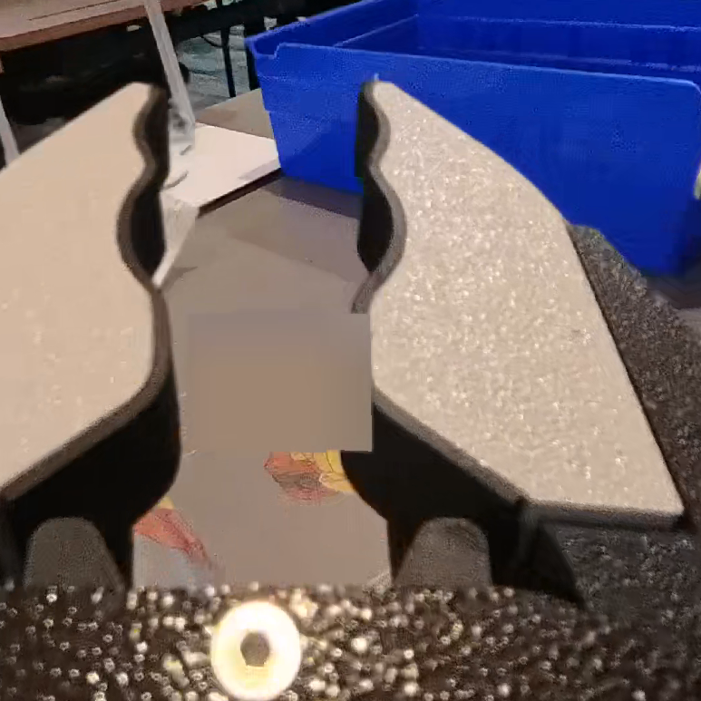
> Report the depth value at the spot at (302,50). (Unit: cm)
The camera is 42.6 centimetres from the spot at (302,50).
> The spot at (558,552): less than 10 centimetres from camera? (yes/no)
yes
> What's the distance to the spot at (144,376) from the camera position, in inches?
Depth: 2.9 inches.
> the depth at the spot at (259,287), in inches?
15.3 inches.
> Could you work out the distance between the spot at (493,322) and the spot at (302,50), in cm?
Estimated: 39.2 centimetres.
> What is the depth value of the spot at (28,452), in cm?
The camera is 6.7 centimetres from the spot at (28,452).
